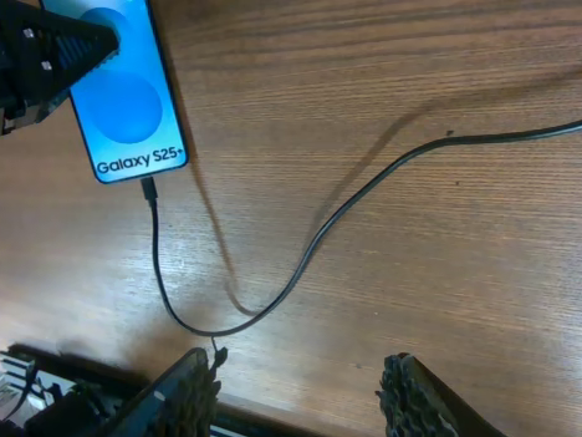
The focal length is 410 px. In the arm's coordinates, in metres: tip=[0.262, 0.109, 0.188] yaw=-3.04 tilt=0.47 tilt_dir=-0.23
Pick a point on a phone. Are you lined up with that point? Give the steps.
Phone: pixel (123, 101)
Where the gripper would land: (431, 202)
Gap right in the image ≈ -0.237 m
Gap up in the image ≈ 0.063 m
Image right, in the arm's axes = (cos(yaw), sin(yaw)) = (cos(-3.04), sin(-3.04)) = (-0.995, -0.101)
Image up, in the arm's axes = (-sin(yaw), cos(yaw)) = (0.101, -0.995)
Move = gap right × image right + gap up × image up = -0.237 × (-0.995, -0.101) + 0.063 × (0.101, -0.995) = (0.242, -0.039) m
Goal = tip + move = (0.262, 0.109) + (0.242, -0.039) = (0.504, 0.070) m
Length of the move = √(0.242² + (-0.039)²) = 0.245 m
Lined up (within 0.02 m)? 0.245 ≥ 0.02, so no
